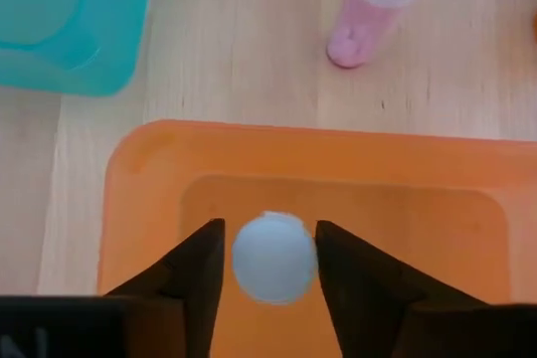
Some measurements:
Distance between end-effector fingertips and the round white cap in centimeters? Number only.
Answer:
1.4
